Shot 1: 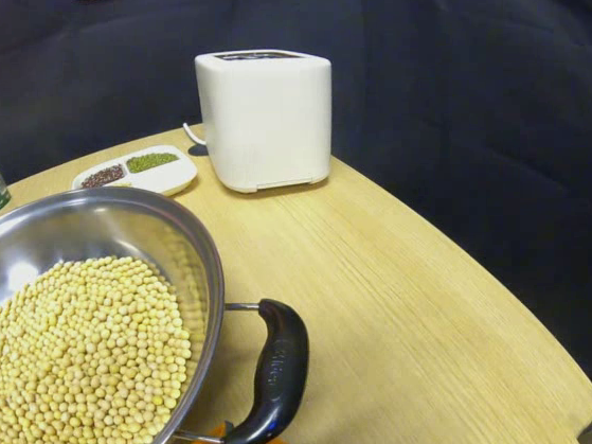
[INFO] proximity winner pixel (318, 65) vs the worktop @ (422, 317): the worktop @ (422, 317)
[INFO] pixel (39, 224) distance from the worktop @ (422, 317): 311 mm
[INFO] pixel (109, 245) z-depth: 239 mm
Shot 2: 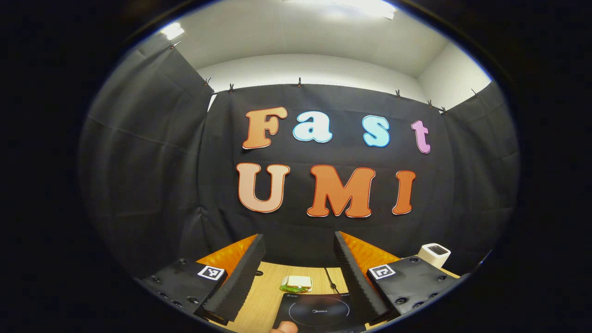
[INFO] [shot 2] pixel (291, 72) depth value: 1127 mm
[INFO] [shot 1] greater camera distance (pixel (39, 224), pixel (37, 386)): pixel (39, 224)
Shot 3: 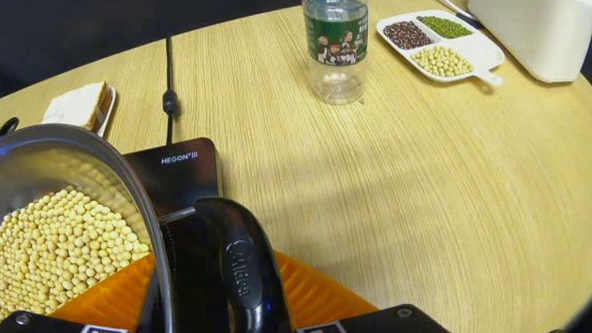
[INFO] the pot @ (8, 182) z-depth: 156 mm
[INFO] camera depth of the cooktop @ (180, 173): 226 mm
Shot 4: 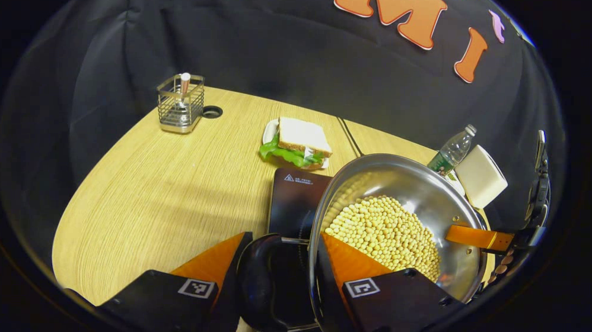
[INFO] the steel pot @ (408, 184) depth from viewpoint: 240 mm
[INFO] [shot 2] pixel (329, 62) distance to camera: 1041 mm
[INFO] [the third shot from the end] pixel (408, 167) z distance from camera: 690 mm
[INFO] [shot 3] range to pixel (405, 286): 209 mm
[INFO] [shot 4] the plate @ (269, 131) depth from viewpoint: 376 mm
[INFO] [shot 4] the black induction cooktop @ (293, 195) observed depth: 223 mm
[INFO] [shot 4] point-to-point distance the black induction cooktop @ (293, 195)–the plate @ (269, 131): 200 mm
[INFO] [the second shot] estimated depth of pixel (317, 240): 715 mm
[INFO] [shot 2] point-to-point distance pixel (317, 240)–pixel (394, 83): 1642 mm
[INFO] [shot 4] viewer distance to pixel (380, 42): 402 mm
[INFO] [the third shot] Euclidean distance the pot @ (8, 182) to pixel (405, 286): 326 mm
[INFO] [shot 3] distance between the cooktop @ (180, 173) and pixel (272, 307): 166 mm
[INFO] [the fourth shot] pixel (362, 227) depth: 200 mm
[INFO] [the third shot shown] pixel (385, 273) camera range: 218 mm
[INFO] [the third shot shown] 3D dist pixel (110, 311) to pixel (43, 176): 164 mm
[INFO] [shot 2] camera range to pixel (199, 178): 793 mm
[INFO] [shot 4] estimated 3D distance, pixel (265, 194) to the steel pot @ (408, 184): 212 mm
